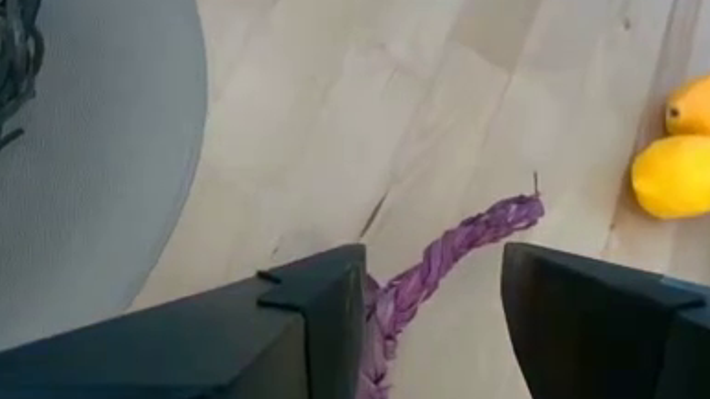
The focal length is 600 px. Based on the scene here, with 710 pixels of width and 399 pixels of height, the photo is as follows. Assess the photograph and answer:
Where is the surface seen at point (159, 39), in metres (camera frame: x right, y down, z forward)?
(-0.097, -0.079, 0.294)

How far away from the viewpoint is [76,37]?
281 millimetres

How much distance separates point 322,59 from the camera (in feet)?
1.061

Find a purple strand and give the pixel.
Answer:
(455, 254)

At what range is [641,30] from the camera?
41.4 centimetres

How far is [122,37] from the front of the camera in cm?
28.8

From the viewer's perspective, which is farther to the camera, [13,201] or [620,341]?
[13,201]

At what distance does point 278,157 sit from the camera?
0.303m

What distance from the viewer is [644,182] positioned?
13.96 inches

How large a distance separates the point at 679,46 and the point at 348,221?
11.68 inches

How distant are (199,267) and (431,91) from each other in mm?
162

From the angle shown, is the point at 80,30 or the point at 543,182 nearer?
the point at 80,30

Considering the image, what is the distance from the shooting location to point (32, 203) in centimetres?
25.9

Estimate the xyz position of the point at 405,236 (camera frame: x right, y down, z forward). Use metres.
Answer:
(0.027, 0.019, 0.316)

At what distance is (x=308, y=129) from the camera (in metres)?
0.311

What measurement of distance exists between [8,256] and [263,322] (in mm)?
235

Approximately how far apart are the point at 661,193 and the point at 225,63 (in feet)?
0.859

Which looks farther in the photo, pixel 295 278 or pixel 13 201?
pixel 13 201
